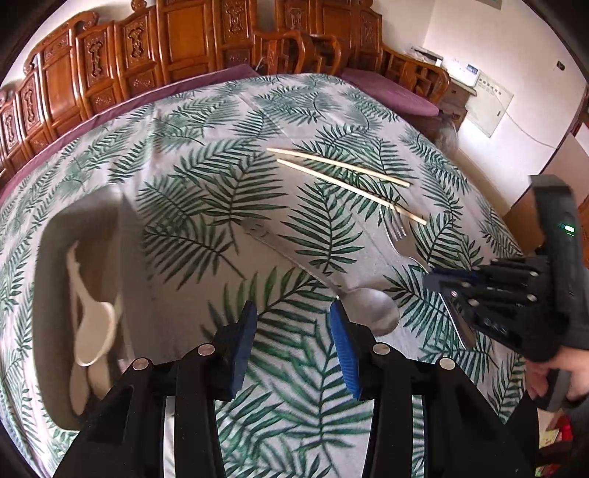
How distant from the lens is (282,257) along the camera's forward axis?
197 mm

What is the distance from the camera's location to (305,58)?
489mm

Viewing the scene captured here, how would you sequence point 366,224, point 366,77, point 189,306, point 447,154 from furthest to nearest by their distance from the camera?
point 447,154
point 366,77
point 366,224
point 189,306

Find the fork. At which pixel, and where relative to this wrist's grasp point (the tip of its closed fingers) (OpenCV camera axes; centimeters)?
(399, 229), offset (11.4, -5.7, 9.7)

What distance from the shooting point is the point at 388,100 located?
706 millimetres

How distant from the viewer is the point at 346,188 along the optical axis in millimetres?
249

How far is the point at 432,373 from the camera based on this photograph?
0.064 meters

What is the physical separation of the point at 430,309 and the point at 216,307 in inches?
7.57

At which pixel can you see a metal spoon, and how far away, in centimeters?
(368,309), 17.9 centimeters

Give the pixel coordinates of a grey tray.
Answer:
(55, 257)

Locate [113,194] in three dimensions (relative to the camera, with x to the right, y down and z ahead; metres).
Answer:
(-0.175, -0.054, 0.163)

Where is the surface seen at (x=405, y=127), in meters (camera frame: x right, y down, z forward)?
(0.229, -0.253, 0.376)

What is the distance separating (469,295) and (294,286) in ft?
0.475

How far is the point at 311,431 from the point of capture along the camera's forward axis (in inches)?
4.94

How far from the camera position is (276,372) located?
0.486 ft

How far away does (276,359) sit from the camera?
6.03 inches

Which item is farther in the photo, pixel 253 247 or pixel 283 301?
pixel 253 247

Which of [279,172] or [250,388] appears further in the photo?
[279,172]

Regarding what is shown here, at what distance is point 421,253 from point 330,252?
0.339 feet

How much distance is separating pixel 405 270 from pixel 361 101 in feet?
1.384
